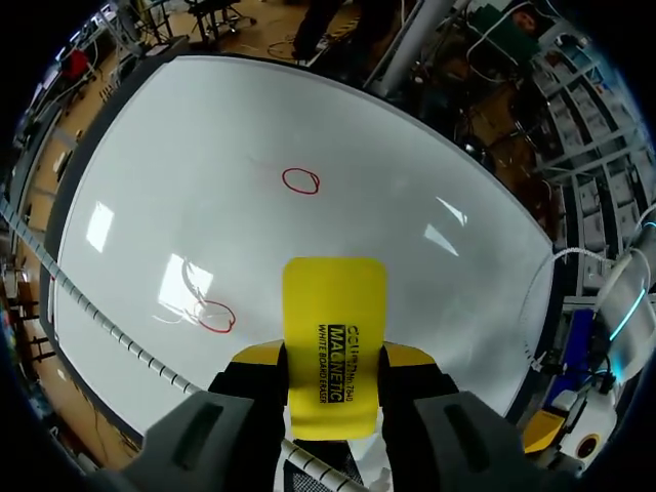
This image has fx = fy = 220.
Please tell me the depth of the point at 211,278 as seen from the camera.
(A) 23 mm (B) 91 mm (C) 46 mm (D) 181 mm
D

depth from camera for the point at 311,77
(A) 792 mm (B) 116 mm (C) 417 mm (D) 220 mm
D

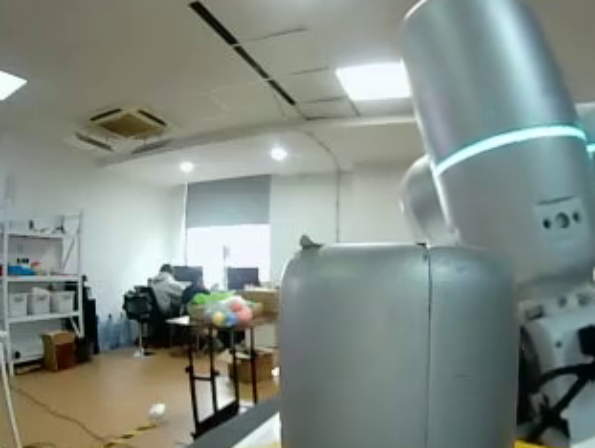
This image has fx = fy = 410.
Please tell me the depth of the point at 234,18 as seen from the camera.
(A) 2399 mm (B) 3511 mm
A

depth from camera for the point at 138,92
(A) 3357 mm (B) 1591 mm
A

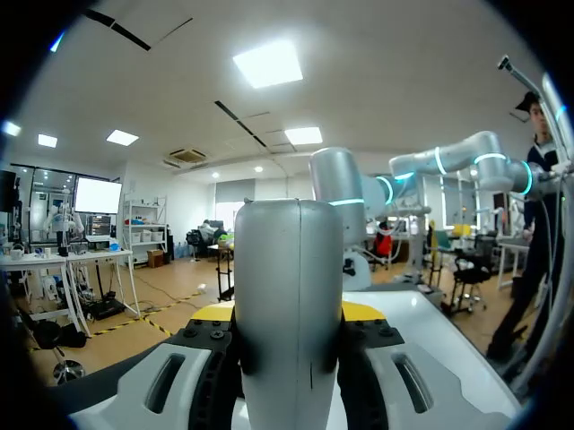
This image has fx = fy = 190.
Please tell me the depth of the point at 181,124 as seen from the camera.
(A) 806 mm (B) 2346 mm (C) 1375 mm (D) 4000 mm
B

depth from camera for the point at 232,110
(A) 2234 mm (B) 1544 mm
A

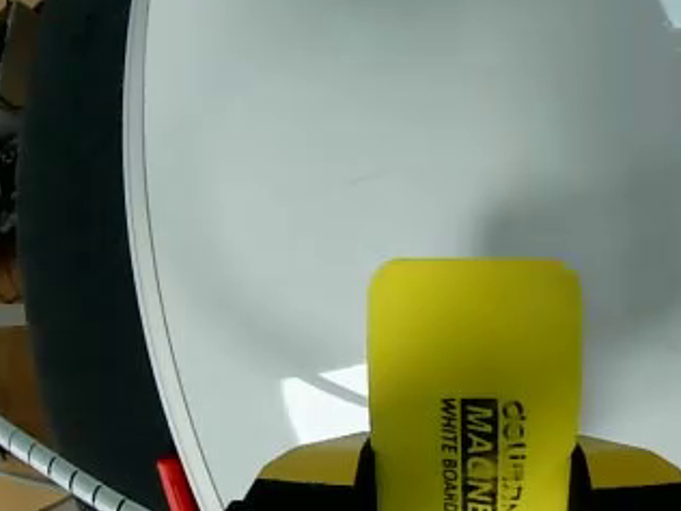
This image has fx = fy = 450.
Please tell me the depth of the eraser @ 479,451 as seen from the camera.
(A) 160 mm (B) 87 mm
B

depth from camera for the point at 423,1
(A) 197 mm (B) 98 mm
A

